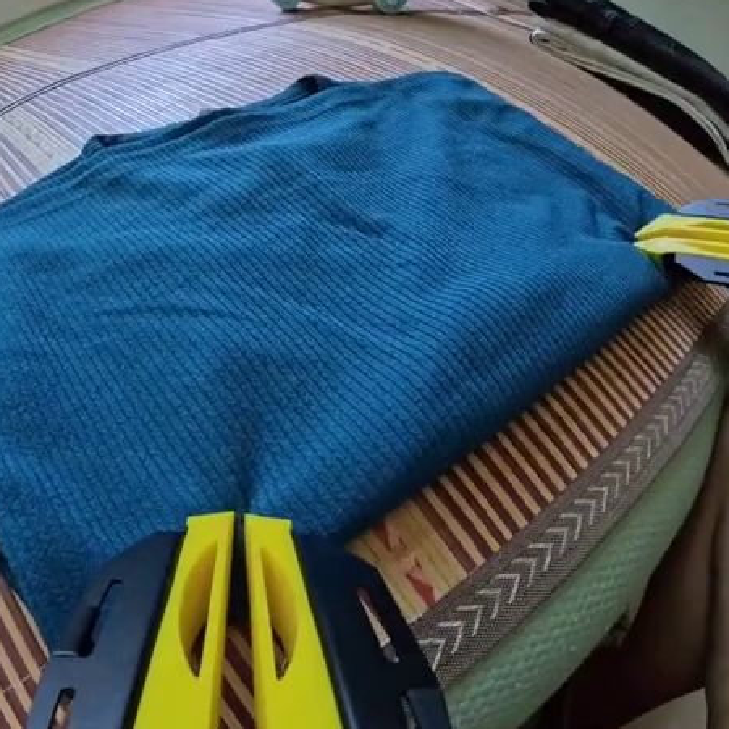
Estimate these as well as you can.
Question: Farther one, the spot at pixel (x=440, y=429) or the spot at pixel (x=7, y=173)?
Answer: the spot at pixel (x=7, y=173)

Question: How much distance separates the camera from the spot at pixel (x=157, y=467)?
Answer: around 0.236 meters

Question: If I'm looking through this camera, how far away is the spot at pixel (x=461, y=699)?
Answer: around 0.236 meters

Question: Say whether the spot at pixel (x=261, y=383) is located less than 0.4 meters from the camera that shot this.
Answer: yes

